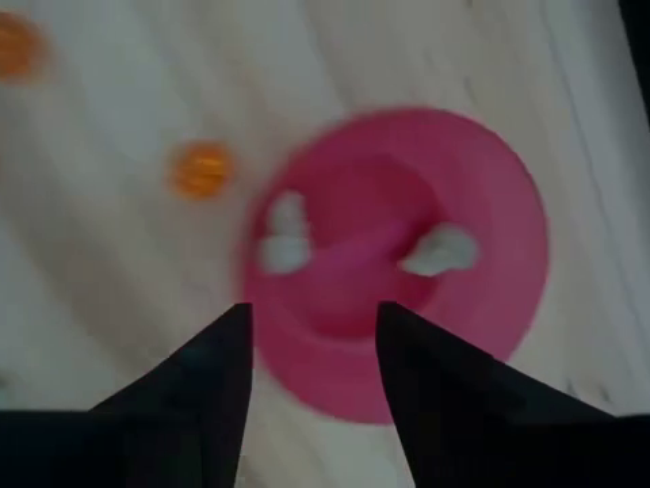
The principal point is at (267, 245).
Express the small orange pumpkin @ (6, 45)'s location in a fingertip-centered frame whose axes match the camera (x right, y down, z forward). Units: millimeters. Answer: (-109, -93, 52)
